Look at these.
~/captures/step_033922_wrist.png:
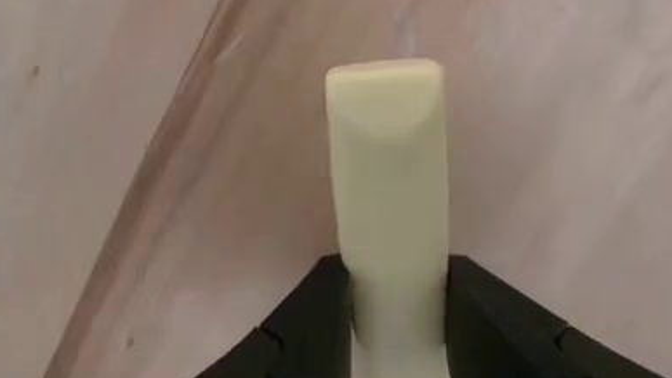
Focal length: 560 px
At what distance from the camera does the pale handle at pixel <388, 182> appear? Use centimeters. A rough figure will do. 9 cm, roughly.
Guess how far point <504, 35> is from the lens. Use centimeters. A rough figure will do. That's 11 cm.
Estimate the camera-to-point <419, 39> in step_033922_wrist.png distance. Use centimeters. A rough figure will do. Maybe 10 cm.
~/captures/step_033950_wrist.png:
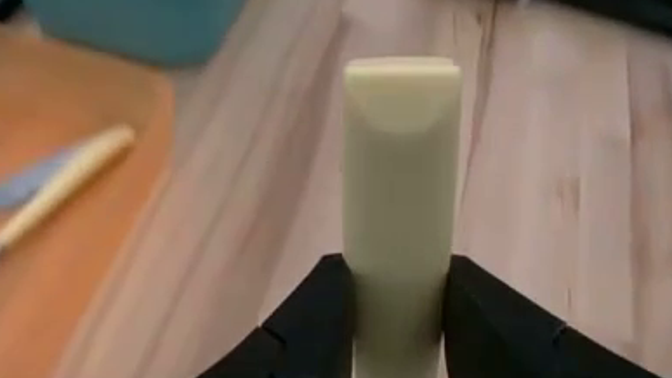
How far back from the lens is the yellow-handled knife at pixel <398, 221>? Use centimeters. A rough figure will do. It's 9 cm away.
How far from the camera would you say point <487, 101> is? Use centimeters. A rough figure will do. Around 48 cm.
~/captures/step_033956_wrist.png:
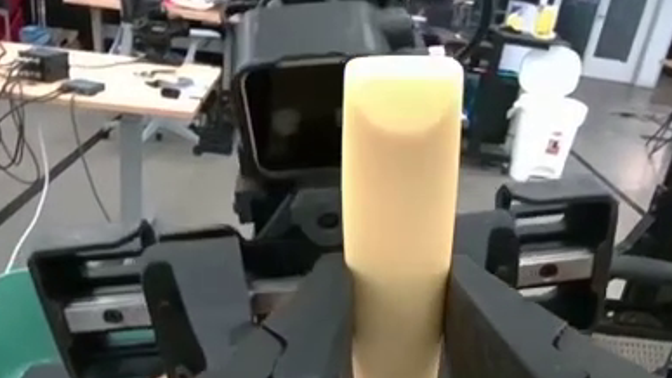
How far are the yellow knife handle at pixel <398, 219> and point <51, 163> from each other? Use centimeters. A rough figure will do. About 345 cm.
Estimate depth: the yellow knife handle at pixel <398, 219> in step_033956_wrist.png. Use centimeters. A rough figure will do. Its depth is about 9 cm.
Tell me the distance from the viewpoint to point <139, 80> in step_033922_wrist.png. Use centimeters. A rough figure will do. Somewhere near 10 cm.
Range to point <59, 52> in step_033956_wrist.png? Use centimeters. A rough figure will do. That's 199 cm.
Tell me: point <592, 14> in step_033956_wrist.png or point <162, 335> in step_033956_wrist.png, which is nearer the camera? Point <162, 335> in step_033956_wrist.png is closer.
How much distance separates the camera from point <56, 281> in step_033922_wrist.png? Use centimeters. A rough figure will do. 11 cm, roughly.
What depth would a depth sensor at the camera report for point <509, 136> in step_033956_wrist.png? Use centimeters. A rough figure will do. Maybe 389 cm.
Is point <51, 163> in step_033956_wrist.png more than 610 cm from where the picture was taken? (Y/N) N
